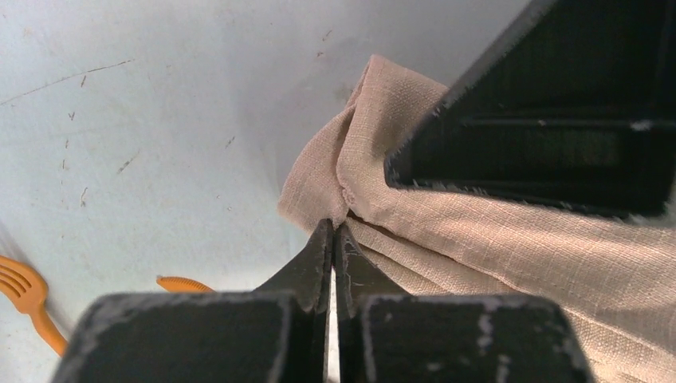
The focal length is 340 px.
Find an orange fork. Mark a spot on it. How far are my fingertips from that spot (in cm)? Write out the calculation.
Where the fingertips would meet: at (336, 233), depth ≈ 14.9 cm
Orange fork: at (21, 282), depth ≈ 19.1 cm
Ahead = object depth - fingertip depth = 19.1 - 14.9 = 4.2 cm
Right of the fingertips ≈ -17.7 cm
Down from the fingertips ≈ 3.3 cm
Distance = √(ahead² + right² + down²) = √(4.2² + (-17.7)² + 3.3²) = 18.5 cm
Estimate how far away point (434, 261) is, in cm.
16.2
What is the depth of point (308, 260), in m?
0.102
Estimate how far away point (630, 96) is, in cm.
8.4
